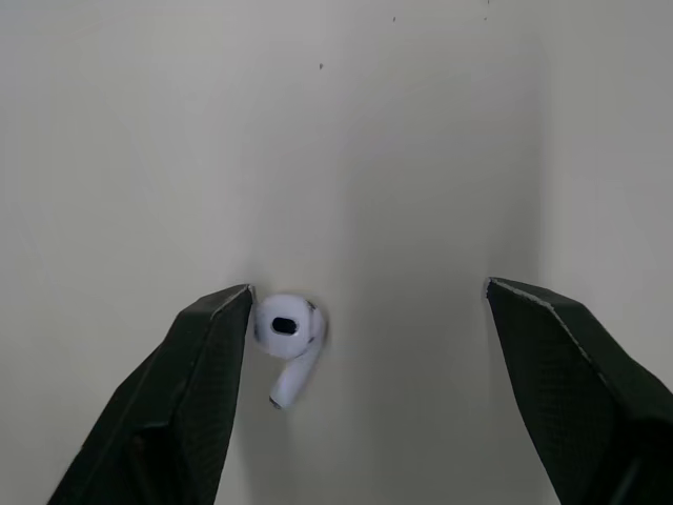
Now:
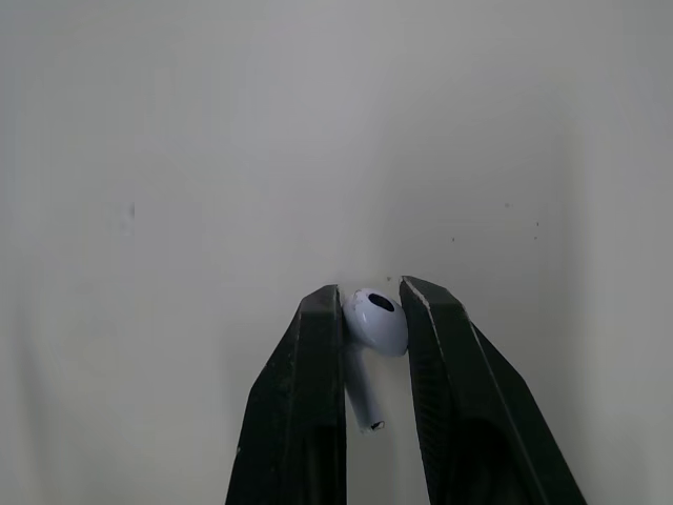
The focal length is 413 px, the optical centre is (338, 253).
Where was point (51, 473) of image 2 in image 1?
out of view
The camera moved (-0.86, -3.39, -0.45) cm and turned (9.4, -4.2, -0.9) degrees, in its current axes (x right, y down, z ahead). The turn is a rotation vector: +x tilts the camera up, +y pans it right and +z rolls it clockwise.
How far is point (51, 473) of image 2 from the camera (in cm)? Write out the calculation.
Same point in image 1: out of view, so can't triangulate
Depth ≈ 10.9 cm
